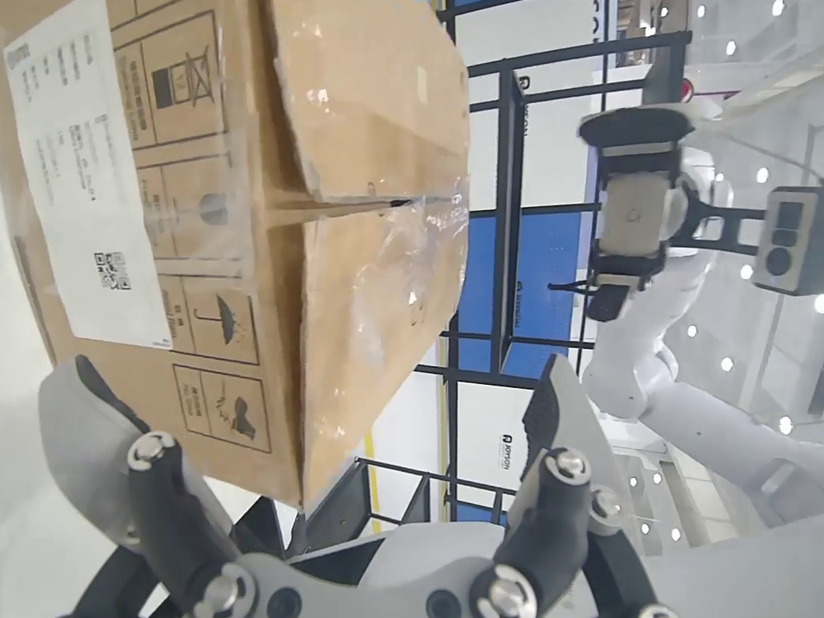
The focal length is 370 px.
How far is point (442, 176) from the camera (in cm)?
27.8
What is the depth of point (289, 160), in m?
0.12
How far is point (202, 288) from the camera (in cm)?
13.4
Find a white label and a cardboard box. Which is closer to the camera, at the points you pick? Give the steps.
White label: pixel (63, 71), depth: about 12.9 cm
Cardboard box: pixel (228, 128), depth: about 10.8 cm
Comparison: 10.8 < 12.9
Answer: cardboard box
